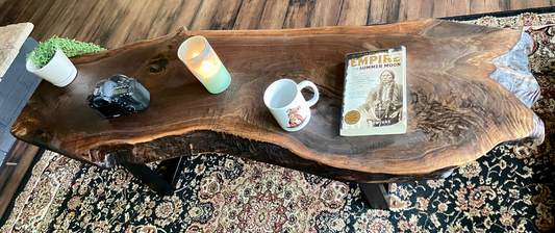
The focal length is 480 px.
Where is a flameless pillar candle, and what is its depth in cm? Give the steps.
Location: (204, 63)
Edge pixels: (185, 41), (224, 89)
Size in the image = √((224 − 185)² + (89 − 41)²) = 62 px
Physical size ≈ 14.6 cm
Distance from the camera = focal length × physical size ÷ size in the image = 480 × 14.6 ÷ 62 = 113.0 cm
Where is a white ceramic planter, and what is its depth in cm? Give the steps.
Location: (55, 70)
Edge pixels: (25, 66), (76, 72)
Size in the image = √((76 − 25)² + (72 − 66)²) = 51 px
Physical size ≈ 13.9 cm
Distance from the camera = focal length × physical size ÷ size in the image = 480 × 13.9 ÷ 51 = 130.8 cm
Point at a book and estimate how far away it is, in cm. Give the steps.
Location: (375, 93)
Edge pixels: (368, 134), (382, 50)
Size in the image = √((382 − 368)² + (134 − 50)²) = 85 px
Physical size ≈ 18.4 cm
Distance from the camera = focal length × physical size ÷ size in the image = 480 × 18.4 ÷ 85 = 103.9 cm
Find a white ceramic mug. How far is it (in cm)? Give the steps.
Location: (289, 103)
Edge pixels: (277, 80), (303, 126)
Size in the image = √((303 − 277)² + (126 − 80)²) = 53 px
Physical size ≈ 11.3 cm
Distance from the camera = focal length × physical size ÷ size in the image = 480 × 11.3 ÷ 53 = 102.3 cm
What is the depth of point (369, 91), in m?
1.034
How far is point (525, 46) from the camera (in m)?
1.048
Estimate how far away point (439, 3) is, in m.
1.746
